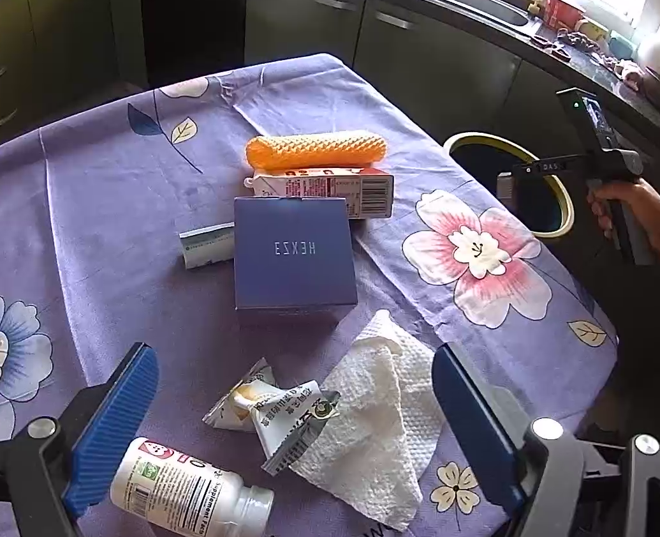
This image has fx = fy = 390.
Query: The spot at pixel (x=64, y=81) or the spot at pixel (x=421, y=225): which one is farther away from the camera? Reply in plain English.
Result: The spot at pixel (x=64, y=81), it's more distant.
Query: What is the true 3D distance from the spot at pixel (x=129, y=189) to the spot at pixel (x=64, y=81), in mm? No need to be exact. Reply in plain English.
Result: 1589 mm or so.
Query: Report the depth value at the spot at pixel (x=55, y=318). (in mm) No need to be exact. Reply in plain English.
Result: Somewhere near 246 mm.
Query: From this vantage point, how far off is the spot at pixel (x=177, y=446), in mm? No need to be exact. Reply in plain English.
Result: 216 mm from the camera.
Query: What's the depth of the spot at pixel (x=284, y=511) in this frame, in mm? No need to be exact. Reply in plain English.
Result: Somewhere near 205 mm.
Query: So how far away from us is the spot at pixel (x=129, y=189) in this picture, in mm? No need to be exact. Reply in plain English.
Result: About 338 mm from the camera.
